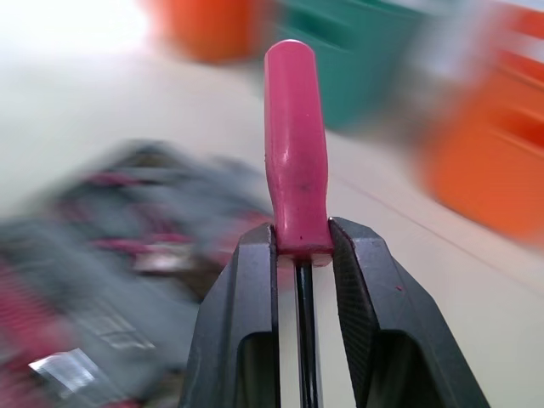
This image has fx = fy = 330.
<question>Work out how far pixel (47, 224) is from the camera's viewpoint.
A: 145 mm
B: 234 mm
C: 90 mm</question>
<answer>B</answer>
<question>Work out how far pixel (50, 274) is from the camera's viewpoint.
A: 50 mm
B: 213 mm
C: 103 mm
D: 24 mm</question>
<answer>B</answer>
<question>Work out how far pixel (31, 388) is from the camera's viewpoint.
A: 114 mm
B: 174 mm
C: 74 mm</question>
<answer>B</answer>
<question>Work out how far pixel (154, 223) is from the camera's viewpoint.
A: 419 mm
B: 695 mm
C: 253 mm
D: 1152 mm</question>
<answer>C</answer>
<question>Work out how far pixel (86, 189) is from the camera's viewpoint.
A: 564 mm
B: 1186 mm
C: 2497 mm
D: 268 mm</question>
<answer>D</answer>
<question>Work out how far pixel (112, 183) is from the camera's viewpoint.
A: 273 mm
B: 152 mm
C: 490 mm</question>
<answer>A</answer>
